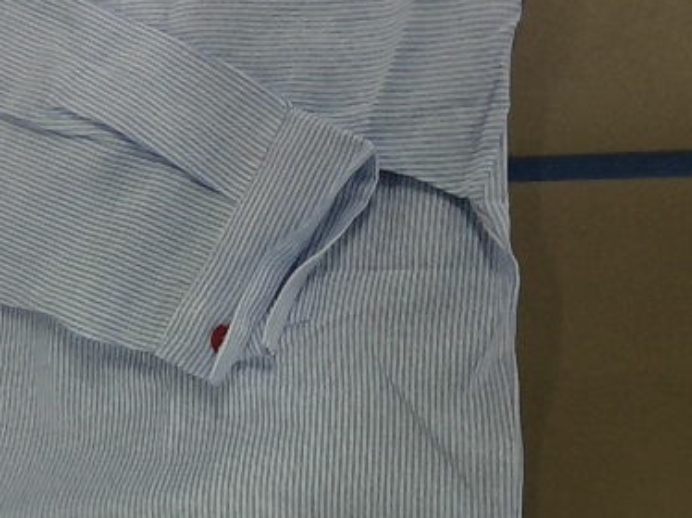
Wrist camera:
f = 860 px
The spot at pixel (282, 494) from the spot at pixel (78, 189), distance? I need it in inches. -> Best guess: 6.2 in.
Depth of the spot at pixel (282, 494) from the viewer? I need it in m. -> Around 0.331 m.
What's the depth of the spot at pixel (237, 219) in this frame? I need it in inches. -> About 13.7 in from the camera.
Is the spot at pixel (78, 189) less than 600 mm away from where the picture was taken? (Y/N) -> Y
